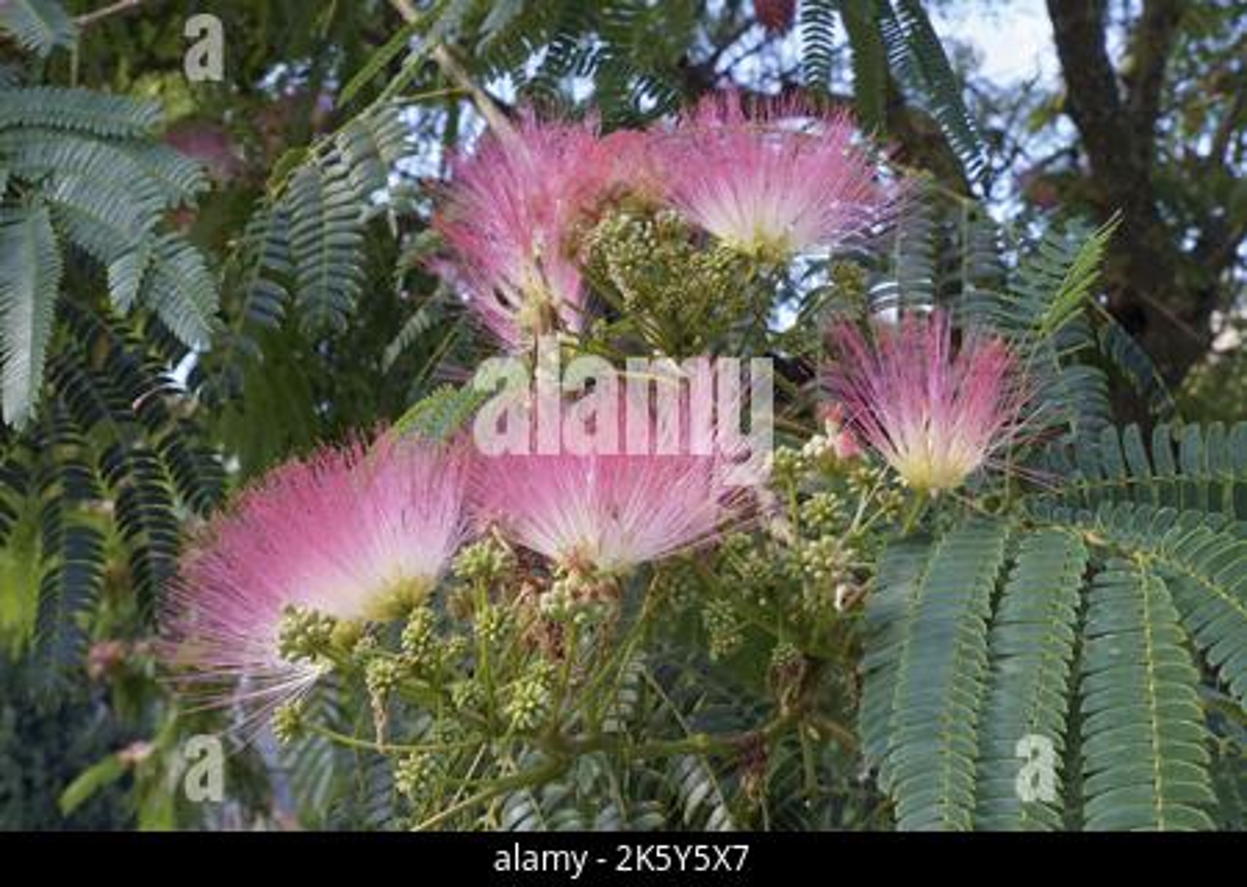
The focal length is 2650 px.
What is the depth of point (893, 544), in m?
0.553
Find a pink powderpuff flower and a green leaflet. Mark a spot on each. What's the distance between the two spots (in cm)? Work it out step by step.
Pink powderpuff flower: at (311, 561), depth ≈ 54.6 cm
Green leaflet: at (1029, 677), depth ≈ 50.8 cm
Gap across the image ≈ 14.4 cm
Depth gap = 54.6 − 50.8 = 3.8 cm
Distance = √(gap across the image² + depth gap²) = √(14.4² + 3.8²) = 14.9 cm
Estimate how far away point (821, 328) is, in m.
0.625
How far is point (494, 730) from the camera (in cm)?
53.3
